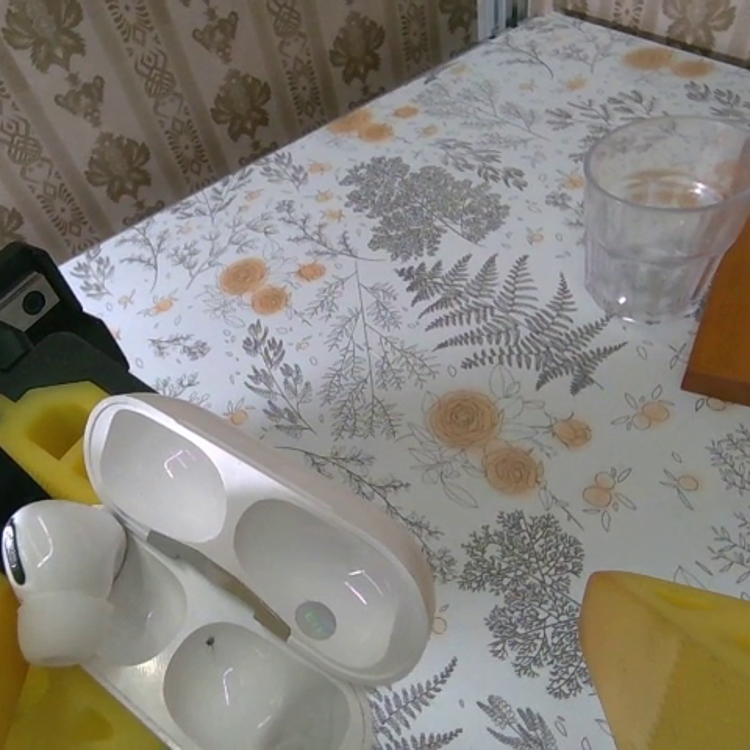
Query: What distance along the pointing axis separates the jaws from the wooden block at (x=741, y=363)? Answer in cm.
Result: 21.1 cm
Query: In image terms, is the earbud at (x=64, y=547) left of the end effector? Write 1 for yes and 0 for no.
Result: 1
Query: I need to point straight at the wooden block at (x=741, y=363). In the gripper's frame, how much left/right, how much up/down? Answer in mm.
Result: 227 mm right; 54 mm down
